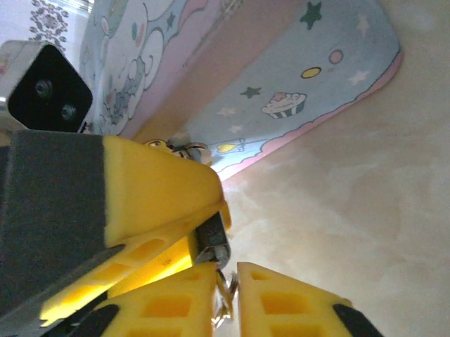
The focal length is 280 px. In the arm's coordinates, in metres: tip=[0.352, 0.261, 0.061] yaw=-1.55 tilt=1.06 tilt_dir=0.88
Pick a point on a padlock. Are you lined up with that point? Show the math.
Padlock: at (210, 242)
Where the gripper would land if it went straight down: (316, 260)
Offset right in the image: about 0.000 m
Offset up in the image: about 0.012 m
Image right, in the arm's axes = (cos(yaw), sin(yaw)) = (cos(-1.55), sin(-1.55)) = (0.021, -1.000)
Image up, in the arm's axes = (-sin(yaw), cos(yaw)) = (1.000, 0.021)
Move = offset right * image right + offset up * image up = 0.000 * (0.021, -1.000) + 0.012 * (1.000, 0.021) = (0.012, 0.000) m
New position = tip + move = (0.352, 0.261) + (0.012, 0.000) = (0.364, 0.261) m
Length of the move = sqrt(0.012^2 + 0.000^2) = 0.012 m
Lined up (within 0.02 m)? 0.012 < 0.02, so yes
